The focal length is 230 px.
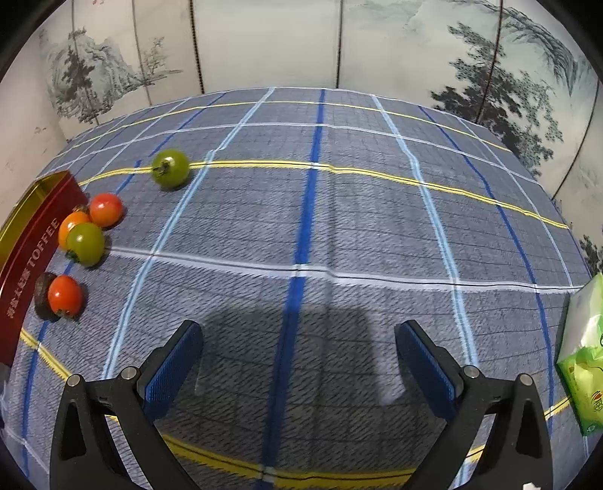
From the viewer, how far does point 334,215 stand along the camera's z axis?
161 mm

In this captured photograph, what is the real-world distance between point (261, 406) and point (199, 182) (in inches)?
7.19

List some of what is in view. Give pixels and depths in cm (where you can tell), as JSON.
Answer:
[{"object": "blue plaid cloth", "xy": [339, 234], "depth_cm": 15.1}, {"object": "green packet", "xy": [583, 357]}, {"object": "red tomato", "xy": [64, 295]}]

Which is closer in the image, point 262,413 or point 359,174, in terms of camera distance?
point 262,413

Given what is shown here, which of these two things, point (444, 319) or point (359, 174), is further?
point (359, 174)

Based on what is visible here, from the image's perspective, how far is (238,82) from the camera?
64.2 cm

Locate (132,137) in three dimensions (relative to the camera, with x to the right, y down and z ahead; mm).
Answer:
(-301, -212, 294)

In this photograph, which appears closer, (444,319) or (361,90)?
(444,319)

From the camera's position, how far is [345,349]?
0.11 m

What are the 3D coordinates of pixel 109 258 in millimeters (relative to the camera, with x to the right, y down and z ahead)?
(-153, 3, 139)

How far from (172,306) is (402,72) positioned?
0.83 m

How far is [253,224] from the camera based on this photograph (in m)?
0.16

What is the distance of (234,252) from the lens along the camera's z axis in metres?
0.14

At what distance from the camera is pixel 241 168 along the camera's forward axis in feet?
0.65

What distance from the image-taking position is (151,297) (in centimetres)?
12.2

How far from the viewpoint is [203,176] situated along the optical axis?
0.19m

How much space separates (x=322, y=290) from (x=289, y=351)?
38mm

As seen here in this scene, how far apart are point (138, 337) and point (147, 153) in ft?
0.83
